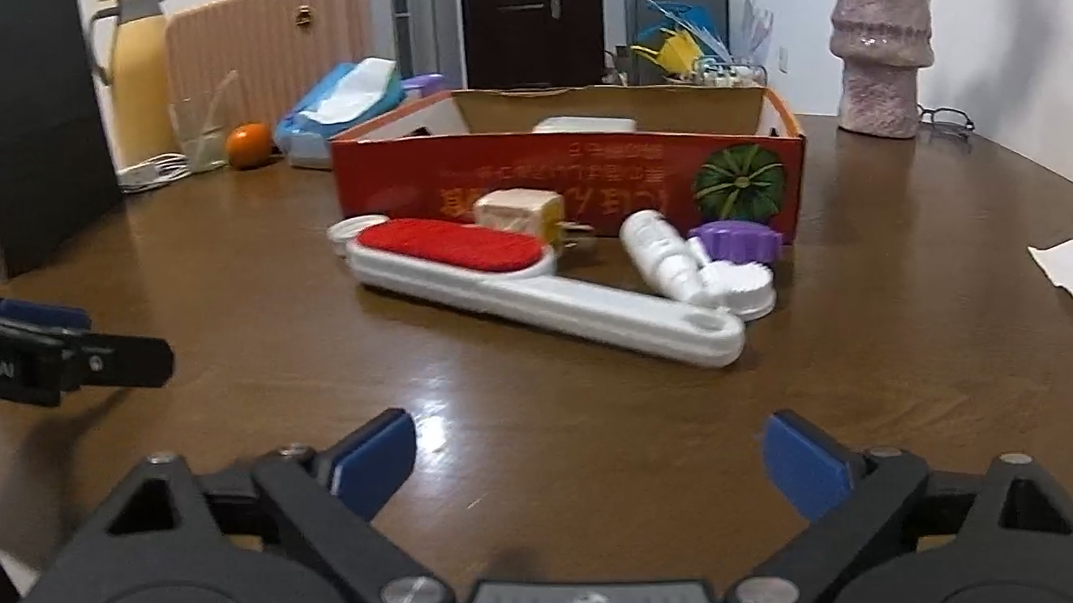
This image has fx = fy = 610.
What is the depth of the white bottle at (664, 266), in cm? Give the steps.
Physical size ≈ 2.7 cm
Edges: (645, 279), (690, 251)
Size in the image = sqrt((690 - 645)^2 + (279 - 251)^2) = 53 px
Distance = focal length * physical size / size in the image = 610 * 2.7 / 53 = 31.1 cm
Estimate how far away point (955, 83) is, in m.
0.793
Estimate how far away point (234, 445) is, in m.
0.209
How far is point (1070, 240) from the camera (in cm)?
36.7
